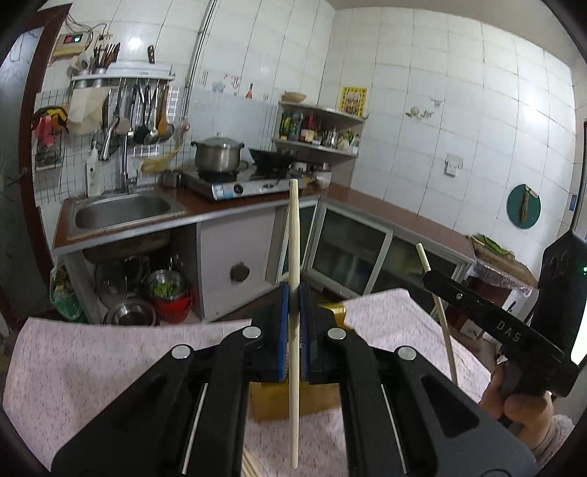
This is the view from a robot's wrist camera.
Of the surface at column 469, row 232 and the surface at column 121, row 348, the one with the larger depth is the surface at column 469, row 232.
Between the surface at column 168, row 347 and the surface at column 367, row 234, the one lying at greater depth is the surface at column 367, row 234.
From the surface at column 168, row 347 to the surface at column 367, row 234 it is 1.30 m.
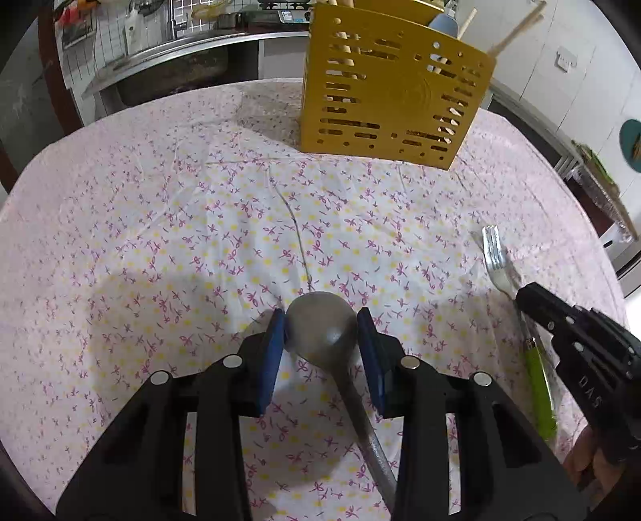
Of the surface at column 113, row 284 and the surface at column 127, row 209, the one with the larger depth is the surface at column 127, row 209.
Between the surface at column 328, row 305 and the surface at column 530, row 252, the one lying at greater depth is the surface at column 530, row 252.
From the surface at column 328, row 305 to the surface at column 301, row 178 it is 0.10 m.
